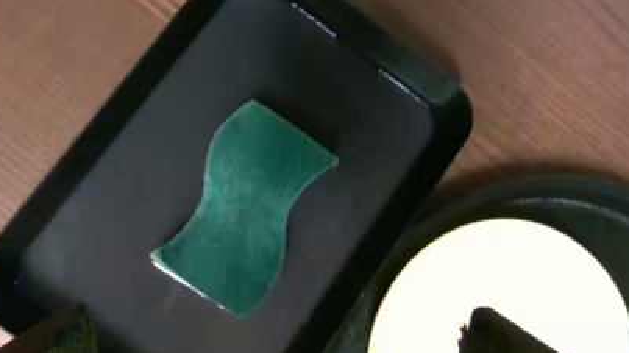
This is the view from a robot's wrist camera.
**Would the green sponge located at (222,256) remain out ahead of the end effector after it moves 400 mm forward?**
No

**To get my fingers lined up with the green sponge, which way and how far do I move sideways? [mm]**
33 left

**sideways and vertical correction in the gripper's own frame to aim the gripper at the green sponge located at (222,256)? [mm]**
33 left; 113 down

